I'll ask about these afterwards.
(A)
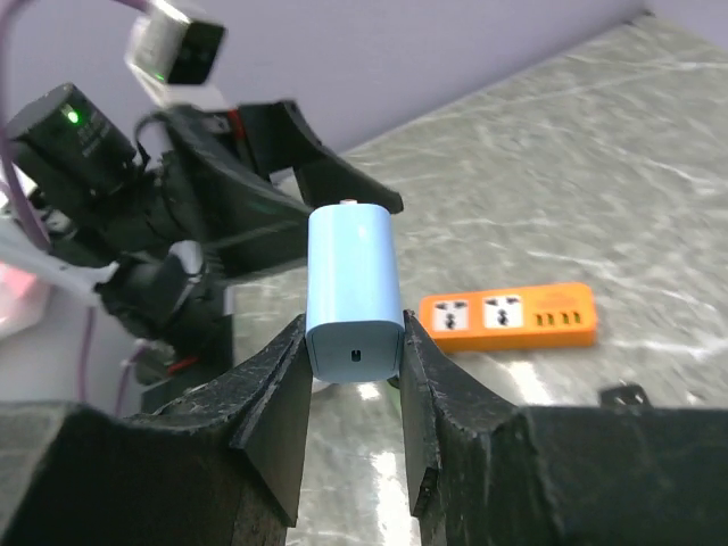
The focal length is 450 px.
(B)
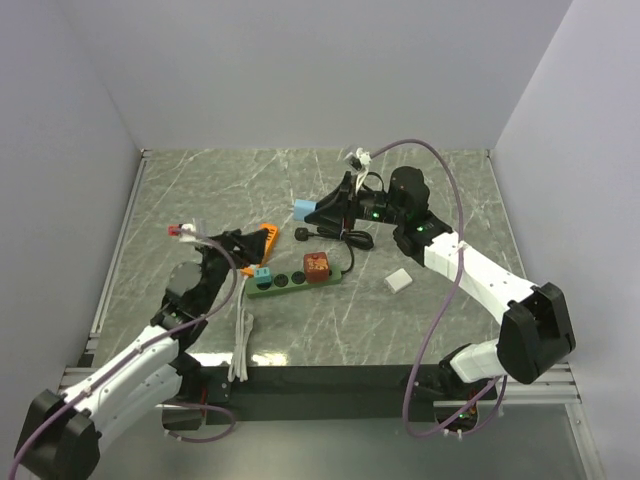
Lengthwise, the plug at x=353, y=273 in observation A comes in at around 6 cm.
